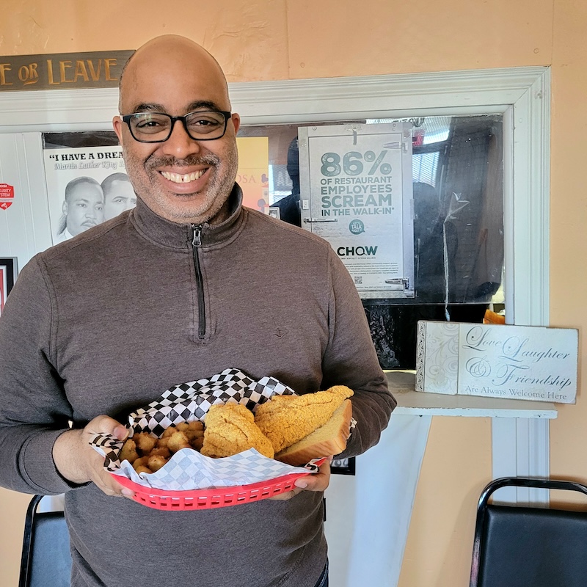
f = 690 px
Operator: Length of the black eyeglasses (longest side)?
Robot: 13.9 cm
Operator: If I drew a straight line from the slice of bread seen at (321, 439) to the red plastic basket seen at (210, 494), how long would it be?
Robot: 13.9 cm
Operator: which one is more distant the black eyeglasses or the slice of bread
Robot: the black eyeglasses
